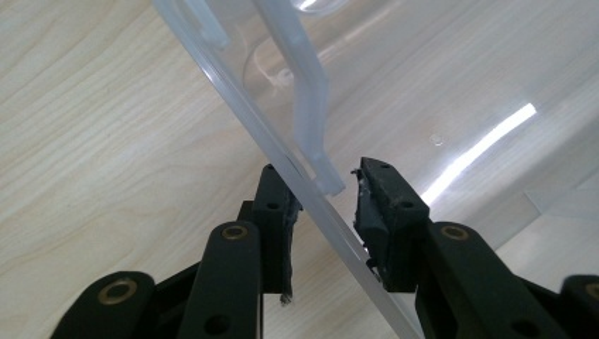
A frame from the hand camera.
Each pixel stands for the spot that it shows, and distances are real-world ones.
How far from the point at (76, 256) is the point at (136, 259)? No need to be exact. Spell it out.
four centimetres
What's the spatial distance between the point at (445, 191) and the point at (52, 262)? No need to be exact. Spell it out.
twenty-three centimetres
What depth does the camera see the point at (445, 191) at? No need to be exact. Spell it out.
seventeen centimetres
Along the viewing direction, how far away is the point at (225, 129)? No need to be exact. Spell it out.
eighteen centimetres
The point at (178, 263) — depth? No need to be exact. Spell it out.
seventeen centimetres
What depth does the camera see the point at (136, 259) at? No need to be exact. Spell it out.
eighteen centimetres
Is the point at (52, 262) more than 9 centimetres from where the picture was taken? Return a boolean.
true
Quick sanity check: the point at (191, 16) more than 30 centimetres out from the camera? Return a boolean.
false
